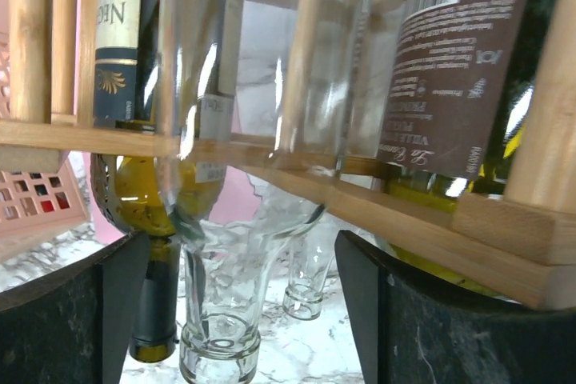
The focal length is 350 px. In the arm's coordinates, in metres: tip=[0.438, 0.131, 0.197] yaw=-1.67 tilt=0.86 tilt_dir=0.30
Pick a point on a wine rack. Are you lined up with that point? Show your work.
Wine rack: at (514, 242)
Spot straight below the gripper: (243, 238)
Gap right in the picture ≈ 0.084 m
Gap up in the picture ≈ 0.017 m
Picture right, in the arm's axes = (cos(yaw), sin(yaw)) = (cos(-1.67), sin(-1.67)) = (-0.099, -0.995)
Picture up, in the arm's axes = (-sin(yaw), cos(yaw)) = (0.995, -0.099)
Move = gap right × picture right + gap up × picture up = 0.084 × (-0.099, -0.995) + 0.017 × (0.995, -0.099) = (0.009, -0.085) m
Goal = tip + move = (0.438, 0.131) + (0.009, -0.085) = (0.447, 0.046) m
Distance to move = √(0.009² + (-0.085)²) = 0.085 m
Lined up (within 0.02 m)? 0.085 ≥ 0.02, so no
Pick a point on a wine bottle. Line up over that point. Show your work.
Wine bottle: at (471, 40)
Spot straight below the gripper: (243, 238)
Gap right in the picture ≈ 0.081 m
Gap up in the picture ≈ 0.069 m
Picture right, in the arm's axes = (cos(yaw), sin(yaw)) = (cos(-1.67), sin(-1.67)) = (-0.099, -0.995)
Picture up, in the arm's axes = (-sin(yaw), cos(yaw)) = (0.995, -0.099)
Move = gap right × picture right + gap up × picture up = 0.081 × (-0.099, -0.995) + 0.069 × (0.995, -0.099) = (0.061, -0.087) m
Goal = tip + move = (0.438, 0.131) + (0.061, -0.087) = (0.499, 0.044) m
Distance to move = √(0.061² + (-0.087)²) = 0.106 m
Lined up to begin with (within 0.02 m)? 0.106 ≥ 0.02, so no
